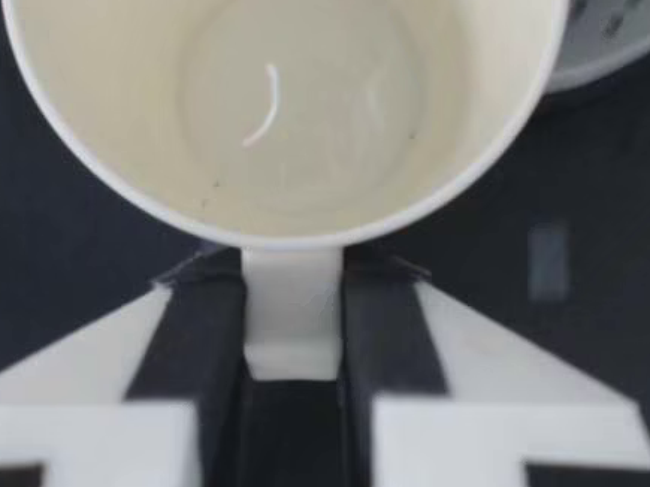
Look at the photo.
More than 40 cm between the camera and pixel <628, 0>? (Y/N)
N
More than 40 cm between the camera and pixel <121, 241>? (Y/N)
N
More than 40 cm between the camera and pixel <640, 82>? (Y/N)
N
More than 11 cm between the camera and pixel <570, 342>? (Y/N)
Y
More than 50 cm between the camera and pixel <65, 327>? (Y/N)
N
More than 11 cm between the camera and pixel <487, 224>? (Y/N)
Y
